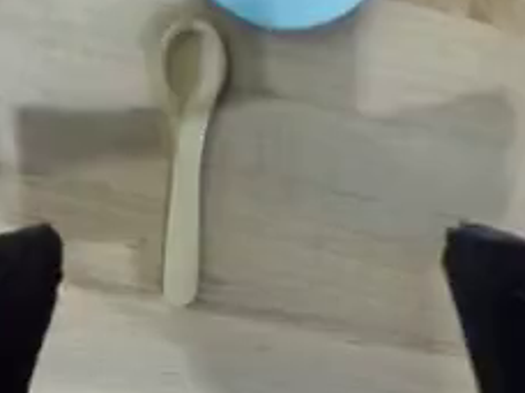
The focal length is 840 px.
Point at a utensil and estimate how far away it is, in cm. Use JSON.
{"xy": [192, 72], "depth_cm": 31.2}
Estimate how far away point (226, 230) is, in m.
0.331
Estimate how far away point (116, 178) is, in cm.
32.0
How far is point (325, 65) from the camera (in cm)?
31.8
